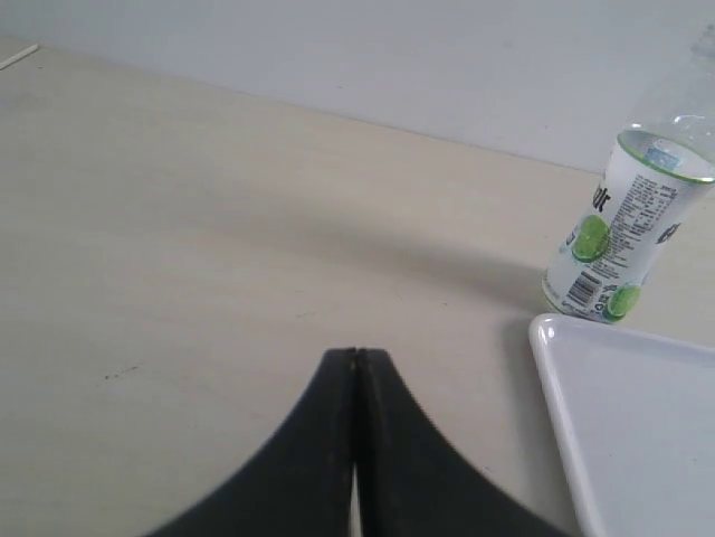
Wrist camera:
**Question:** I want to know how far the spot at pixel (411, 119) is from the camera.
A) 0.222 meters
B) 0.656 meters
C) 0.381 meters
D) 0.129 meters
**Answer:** B

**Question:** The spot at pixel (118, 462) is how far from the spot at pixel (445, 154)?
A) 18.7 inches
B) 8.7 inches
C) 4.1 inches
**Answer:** A

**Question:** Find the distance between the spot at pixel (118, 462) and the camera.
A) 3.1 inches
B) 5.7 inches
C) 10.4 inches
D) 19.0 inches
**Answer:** C

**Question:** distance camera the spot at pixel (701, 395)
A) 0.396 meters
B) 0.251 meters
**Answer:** A

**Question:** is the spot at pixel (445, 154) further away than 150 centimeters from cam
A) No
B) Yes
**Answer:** A

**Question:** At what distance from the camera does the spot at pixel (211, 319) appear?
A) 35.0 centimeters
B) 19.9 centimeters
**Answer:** A

